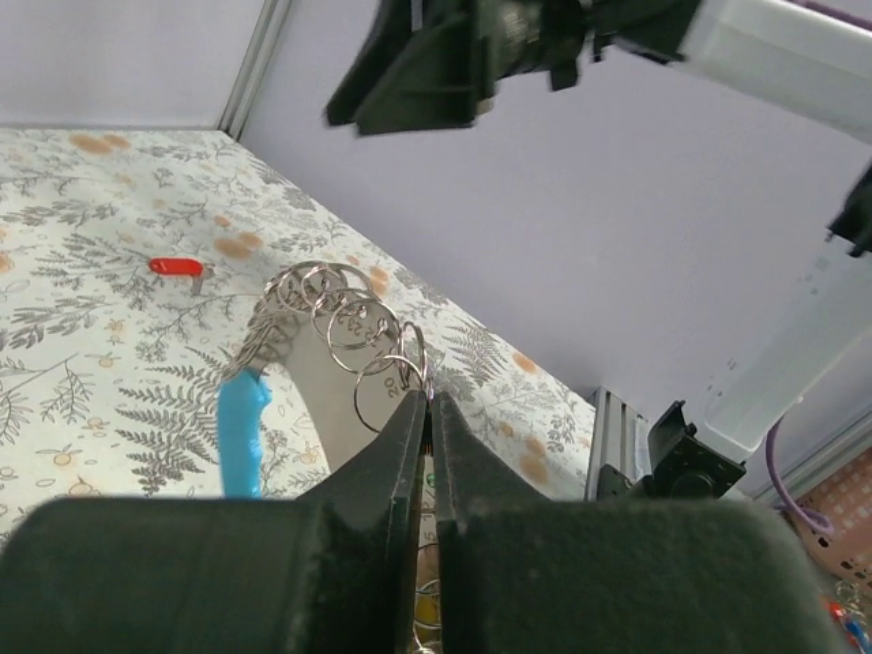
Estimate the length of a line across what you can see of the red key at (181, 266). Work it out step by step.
Actual size ~ 4.8 cm
Edge pixels: (149, 265), (203, 268)
Apparent size = sqrt((203 - 149)**2 + (268 - 265)**2) = 54 px
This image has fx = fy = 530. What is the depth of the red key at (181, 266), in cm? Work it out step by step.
Distance = focal length * actual size / apparent size = 530 * 4.8 / 54 = 47.1 cm
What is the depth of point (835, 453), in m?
0.745
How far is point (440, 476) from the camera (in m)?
0.088
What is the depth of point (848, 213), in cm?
40.6
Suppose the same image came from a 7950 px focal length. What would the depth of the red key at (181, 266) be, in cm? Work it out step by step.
Distance = focal length * actual size / apparent size = 7950 * 4.8 / 54 = 706.7 cm
